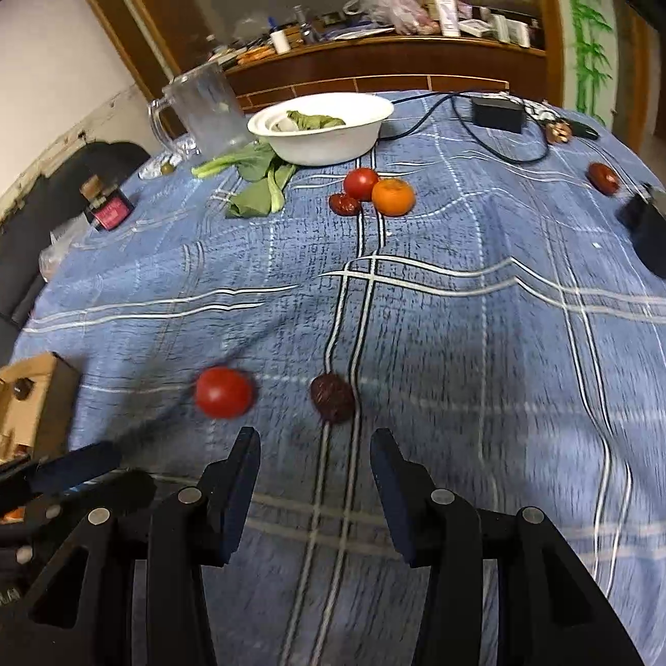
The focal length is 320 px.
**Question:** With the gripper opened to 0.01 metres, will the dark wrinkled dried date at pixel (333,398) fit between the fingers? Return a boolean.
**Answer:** false

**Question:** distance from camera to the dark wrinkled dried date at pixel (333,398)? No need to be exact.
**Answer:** about 6 inches

